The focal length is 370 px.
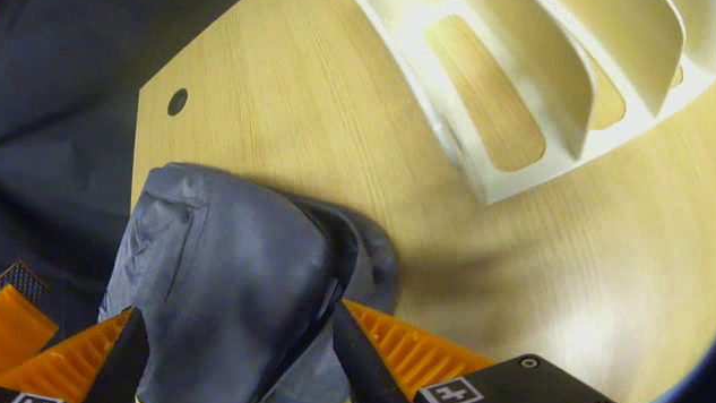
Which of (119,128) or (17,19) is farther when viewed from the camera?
(119,128)

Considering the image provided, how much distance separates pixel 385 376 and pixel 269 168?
33.3 centimetres

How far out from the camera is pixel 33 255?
0.589 metres

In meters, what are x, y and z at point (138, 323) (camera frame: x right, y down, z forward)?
(-0.081, 0.058, 0.117)

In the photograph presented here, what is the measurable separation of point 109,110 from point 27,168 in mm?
314

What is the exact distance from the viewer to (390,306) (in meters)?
0.283

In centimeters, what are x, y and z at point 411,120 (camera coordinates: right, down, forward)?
(5.1, -8.0, 32.3)

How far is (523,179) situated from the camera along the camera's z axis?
263mm

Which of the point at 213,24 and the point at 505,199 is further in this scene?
the point at 213,24

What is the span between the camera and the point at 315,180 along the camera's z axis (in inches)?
14.29

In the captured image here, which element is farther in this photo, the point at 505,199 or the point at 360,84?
the point at 360,84

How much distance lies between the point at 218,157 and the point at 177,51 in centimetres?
29.2

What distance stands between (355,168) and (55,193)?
85.2 cm

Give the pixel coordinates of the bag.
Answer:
(233, 293)

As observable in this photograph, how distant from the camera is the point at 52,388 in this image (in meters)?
0.061

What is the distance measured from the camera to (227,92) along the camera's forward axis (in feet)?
1.523

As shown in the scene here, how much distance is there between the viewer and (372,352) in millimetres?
113

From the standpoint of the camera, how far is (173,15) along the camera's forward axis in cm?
45.8
